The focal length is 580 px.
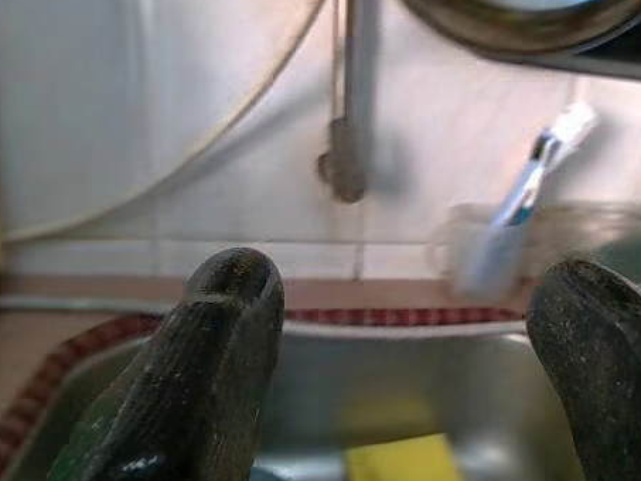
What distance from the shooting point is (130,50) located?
46.8 centimetres

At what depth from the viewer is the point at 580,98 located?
51.2 centimetres

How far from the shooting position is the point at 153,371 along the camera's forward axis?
2.62 inches

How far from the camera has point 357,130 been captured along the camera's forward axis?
1.649 ft

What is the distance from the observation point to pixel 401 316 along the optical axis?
488mm

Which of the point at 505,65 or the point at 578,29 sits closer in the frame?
the point at 578,29

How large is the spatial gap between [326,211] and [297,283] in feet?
0.237

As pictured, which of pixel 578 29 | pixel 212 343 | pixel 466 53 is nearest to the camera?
pixel 212 343

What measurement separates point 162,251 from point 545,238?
1.115 feet

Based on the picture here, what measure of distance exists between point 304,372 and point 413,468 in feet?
0.423

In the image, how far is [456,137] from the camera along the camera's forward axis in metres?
0.514

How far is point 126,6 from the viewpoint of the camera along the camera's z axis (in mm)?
457

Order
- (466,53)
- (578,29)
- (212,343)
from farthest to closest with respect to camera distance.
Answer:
(466,53) > (578,29) > (212,343)

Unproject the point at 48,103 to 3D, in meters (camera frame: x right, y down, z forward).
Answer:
(-0.220, -0.111, 0.476)

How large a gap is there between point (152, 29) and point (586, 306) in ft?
1.495

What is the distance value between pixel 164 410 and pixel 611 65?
0.532 metres

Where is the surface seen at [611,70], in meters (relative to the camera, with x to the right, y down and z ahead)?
(0.264, -0.155, 0.492)

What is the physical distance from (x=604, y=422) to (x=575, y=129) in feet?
1.363

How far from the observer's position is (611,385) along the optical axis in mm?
73

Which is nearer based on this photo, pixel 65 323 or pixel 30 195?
pixel 65 323

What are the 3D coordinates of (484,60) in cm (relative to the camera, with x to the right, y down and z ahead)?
(14.5, -16.0, 49.2)

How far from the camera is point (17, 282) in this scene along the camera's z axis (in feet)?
1.640

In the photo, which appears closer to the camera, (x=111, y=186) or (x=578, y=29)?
(x=578, y=29)
